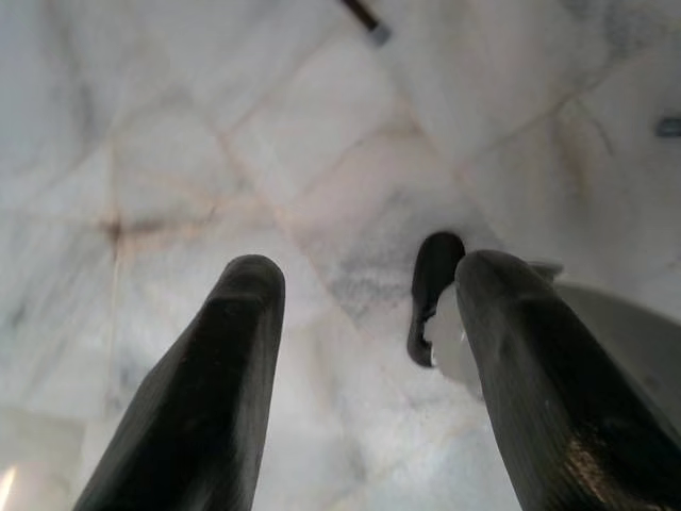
### Please tell me the depth of the spot at pixel (214, 317) as seen from the camera.
3 inches.

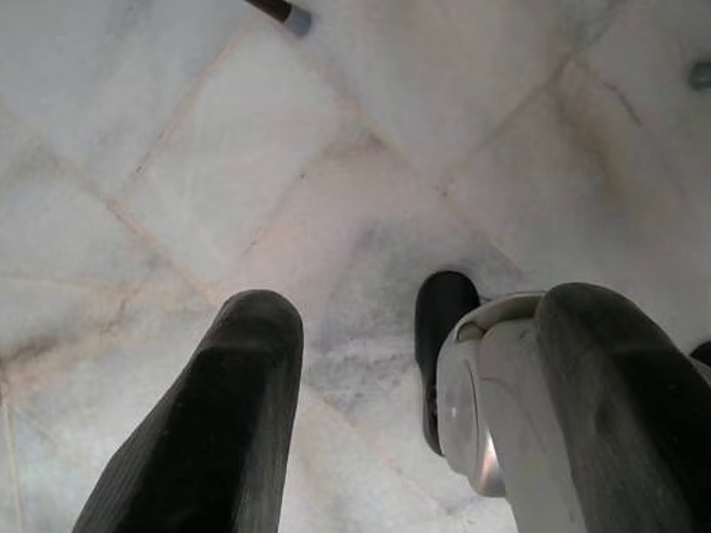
### Please tell me the depth of the spot at pixel (320, 323) as seen from the camera.
25 inches.

